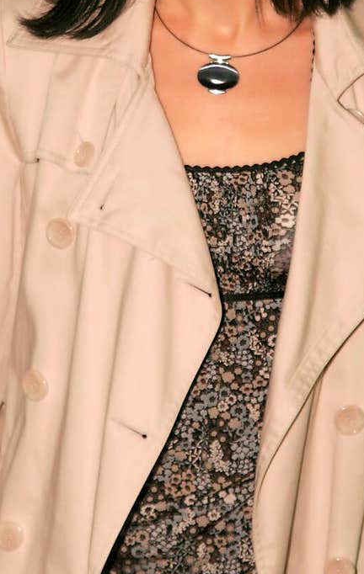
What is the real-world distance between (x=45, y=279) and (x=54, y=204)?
0.12 meters

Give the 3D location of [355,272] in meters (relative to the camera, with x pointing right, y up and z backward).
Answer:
(0.28, 0.02, -2.06)

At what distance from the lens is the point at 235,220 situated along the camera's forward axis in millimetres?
2072

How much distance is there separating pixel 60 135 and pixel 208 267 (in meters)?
0.33

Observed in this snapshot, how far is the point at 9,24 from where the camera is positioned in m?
2.12

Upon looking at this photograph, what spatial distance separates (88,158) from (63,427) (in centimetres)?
43

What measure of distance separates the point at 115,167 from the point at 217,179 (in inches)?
6.8

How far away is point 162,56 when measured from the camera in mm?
2229

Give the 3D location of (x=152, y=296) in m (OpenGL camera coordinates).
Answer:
(-0.05, -0.02, -2.02)

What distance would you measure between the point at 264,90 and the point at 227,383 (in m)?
0.52

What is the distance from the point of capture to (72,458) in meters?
2.00

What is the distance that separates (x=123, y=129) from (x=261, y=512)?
65 centimetres

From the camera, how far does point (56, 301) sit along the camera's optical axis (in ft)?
6.65

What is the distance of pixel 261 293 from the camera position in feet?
6.89

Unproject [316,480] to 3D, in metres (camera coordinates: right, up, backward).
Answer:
(0.22, -0.31, -2.11)

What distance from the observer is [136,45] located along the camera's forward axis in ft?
7.03

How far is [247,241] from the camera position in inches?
81.9

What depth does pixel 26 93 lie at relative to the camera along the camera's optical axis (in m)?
2.09
